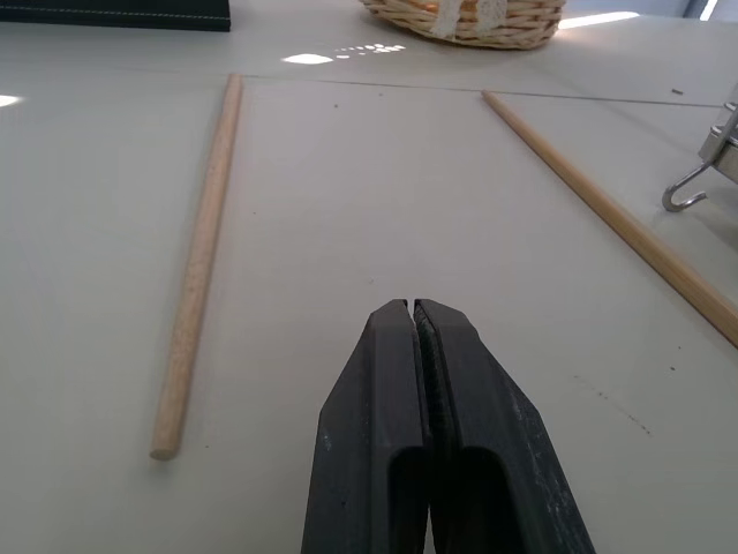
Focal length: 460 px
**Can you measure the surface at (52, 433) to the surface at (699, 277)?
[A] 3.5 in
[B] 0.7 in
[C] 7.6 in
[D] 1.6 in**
C

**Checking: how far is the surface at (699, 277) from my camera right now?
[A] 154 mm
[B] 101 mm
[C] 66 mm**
A

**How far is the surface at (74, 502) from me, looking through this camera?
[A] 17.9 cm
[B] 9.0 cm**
B

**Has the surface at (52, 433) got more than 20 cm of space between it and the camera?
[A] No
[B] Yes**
A

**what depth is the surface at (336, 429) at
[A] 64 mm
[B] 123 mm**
A

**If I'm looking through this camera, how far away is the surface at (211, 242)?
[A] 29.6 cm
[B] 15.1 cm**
B

